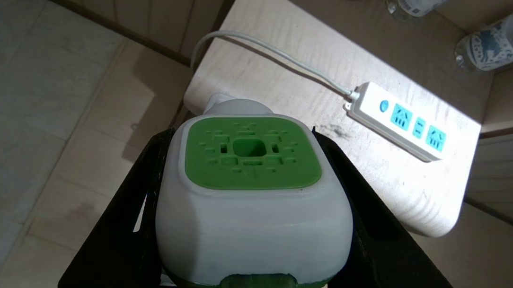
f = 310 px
If every pixel's x is replaced by image width minus x, does the bottle at <487, 48> then sit to the left or right of the power strip?
Answer:
left
Which horizontal direction in the image must a gripper holding the bottle at <487, 48> go to deliver it to the power strip, left or right?
Answer:
left
If you index the photo as a matrix with rows counted from the top, does the power strip sit in an earlier row than the bottle at <487, 48>?
Answer:
no
